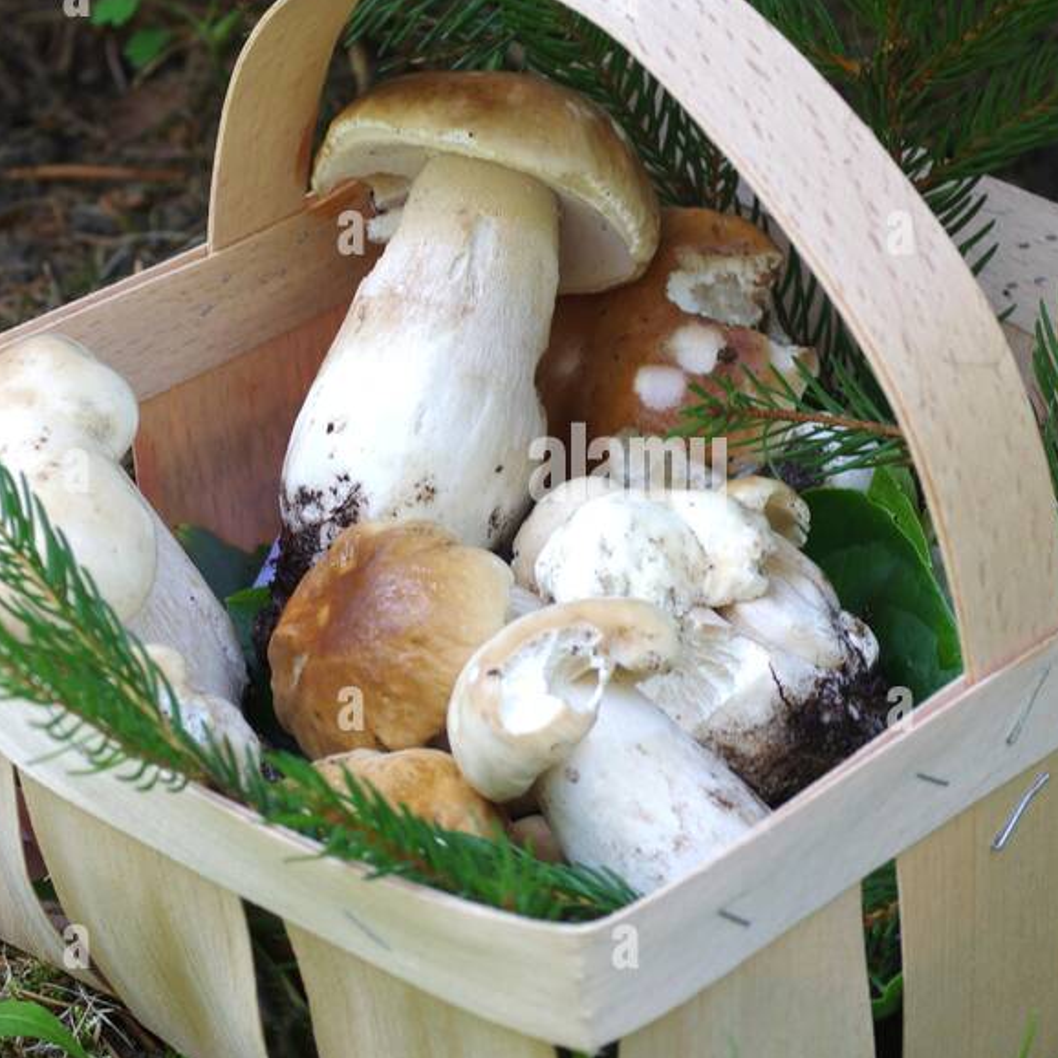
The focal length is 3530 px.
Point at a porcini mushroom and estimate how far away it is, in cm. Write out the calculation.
Pixel: (454, 301)
Edge pixels: (293, 581), (540, 83)
Size in the image = sqrt((540 - 293)^2 + (581 - 83)^2) = 556 px
Actual size ≈ 13.5 cm
Depth = focal length * actual size / size in the image = 3530 * 13.5 / 556 = 85.7 cm
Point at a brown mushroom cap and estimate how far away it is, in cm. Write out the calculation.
Pixel: (515, 143)
Edge pixels: (357, 101), (659, 213)
Size in the image = sqrt((659 - 357)^2 + (213 - 101)^2) = 322 px
Actual size ≈ 7.7 cm
Depth = focal length * actual size / size in the image = 3530 * 7.7 / 322 = 84.4 cm
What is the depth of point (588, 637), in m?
0.75
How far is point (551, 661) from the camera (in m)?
0.75
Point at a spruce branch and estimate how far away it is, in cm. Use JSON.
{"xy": [145, 714], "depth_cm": 70.9}
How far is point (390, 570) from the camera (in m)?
0.80
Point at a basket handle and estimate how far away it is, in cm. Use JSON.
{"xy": [778, 171], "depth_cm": 72.5}
